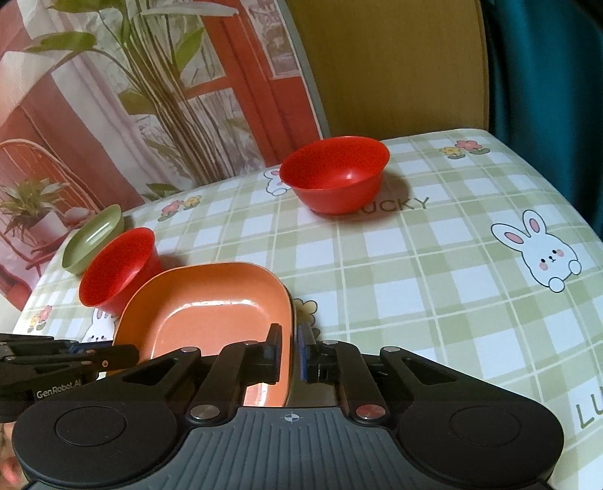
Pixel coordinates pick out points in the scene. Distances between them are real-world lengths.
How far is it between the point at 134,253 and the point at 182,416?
31.4 centimetres

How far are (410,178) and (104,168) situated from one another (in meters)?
0.549

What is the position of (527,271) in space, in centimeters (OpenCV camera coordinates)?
(20.0, 0.7, 17.5)

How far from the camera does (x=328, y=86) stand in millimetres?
359

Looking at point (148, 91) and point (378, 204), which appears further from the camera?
point (148, 91)

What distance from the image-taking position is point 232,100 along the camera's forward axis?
37.8 cm

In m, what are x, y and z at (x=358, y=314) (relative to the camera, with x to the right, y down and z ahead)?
(0.052, 0.038, 0.208)

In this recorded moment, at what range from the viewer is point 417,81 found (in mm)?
334

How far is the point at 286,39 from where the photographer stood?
304 millimetres

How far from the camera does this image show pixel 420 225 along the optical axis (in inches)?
9.73

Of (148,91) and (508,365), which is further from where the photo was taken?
(148,91)

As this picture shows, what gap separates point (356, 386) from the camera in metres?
0.067

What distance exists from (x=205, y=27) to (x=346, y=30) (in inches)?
7.90

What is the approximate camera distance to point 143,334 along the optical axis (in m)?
0.197

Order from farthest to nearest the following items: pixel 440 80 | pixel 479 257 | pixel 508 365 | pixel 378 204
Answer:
pixel 440 80
pixel 378 204
pixel 479 257
pixel 508 365

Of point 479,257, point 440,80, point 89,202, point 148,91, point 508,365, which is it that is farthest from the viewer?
point 89,202

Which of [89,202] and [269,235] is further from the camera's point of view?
[89,202]

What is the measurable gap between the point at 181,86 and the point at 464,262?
0.445 m

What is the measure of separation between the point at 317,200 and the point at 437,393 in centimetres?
22.2

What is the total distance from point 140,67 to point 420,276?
18.67 inches

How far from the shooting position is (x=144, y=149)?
1.440 feet

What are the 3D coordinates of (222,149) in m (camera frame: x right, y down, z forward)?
(-0.115, -0.197, 0.450)

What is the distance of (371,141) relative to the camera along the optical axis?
282 mm
